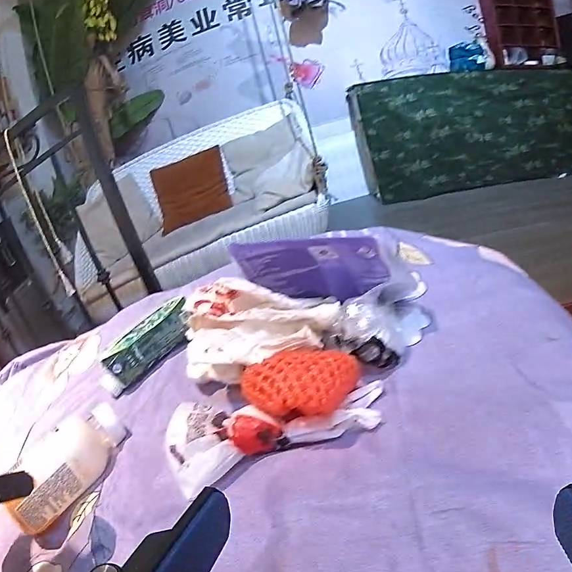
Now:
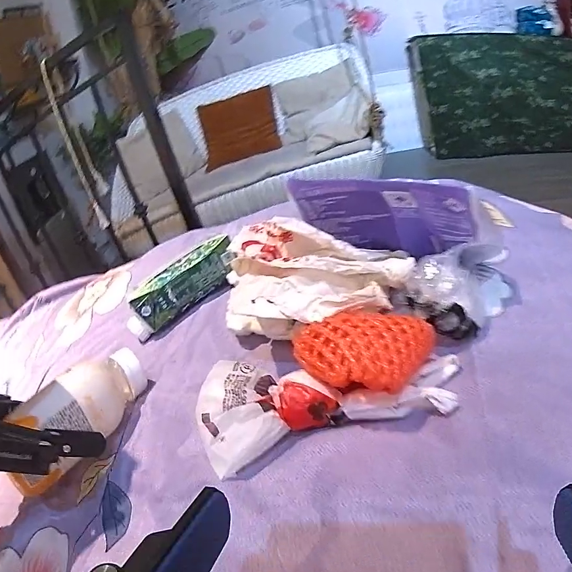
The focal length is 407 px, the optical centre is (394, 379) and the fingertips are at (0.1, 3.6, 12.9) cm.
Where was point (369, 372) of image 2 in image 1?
[299, 399]
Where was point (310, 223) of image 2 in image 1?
[251, 280]
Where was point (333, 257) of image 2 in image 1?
[271, 308]
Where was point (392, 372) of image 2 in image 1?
[320, 398]
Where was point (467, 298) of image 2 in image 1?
[386, 331]
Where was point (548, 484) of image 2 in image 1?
[455, 474]
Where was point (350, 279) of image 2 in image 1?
[285, 326]
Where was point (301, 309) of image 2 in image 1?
[245, 354]
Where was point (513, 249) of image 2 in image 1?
[431, 283]
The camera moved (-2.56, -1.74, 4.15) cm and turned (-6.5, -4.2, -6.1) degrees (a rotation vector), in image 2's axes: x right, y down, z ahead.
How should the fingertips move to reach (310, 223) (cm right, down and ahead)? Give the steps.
In image 1: (251, 280)
Lens distortion: too large to triangulate
Estimated depth ≈ 30.3 cm
Right of the camera ≈ -6.7 cm
Down from the camera ≈ -12.5 cm
From the fingertips = (right, down, depth) - fingertips = (-6.7, -12.5, 30.3) - (0.1, 3.6, 12.9) = (-6.8, -16.1, 17.4) cm
Between the fingers? no
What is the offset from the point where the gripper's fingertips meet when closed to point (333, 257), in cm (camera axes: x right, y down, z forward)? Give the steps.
In image 1: (271, 308)
Lens distortion: too large to triangulate
Estimated depth ≈ 28.0 cm
Right of the camera ≈ -4.4 cm
Down from the camera ≈ -8.8 cm
From the fingertips = (right, down, depth) - fingertips = (-4.4, -8.8, 28.0) - (0.1, 3.6, 12.9) = (-4.5, -12.4, 15.1) cm
Between the fingers? no
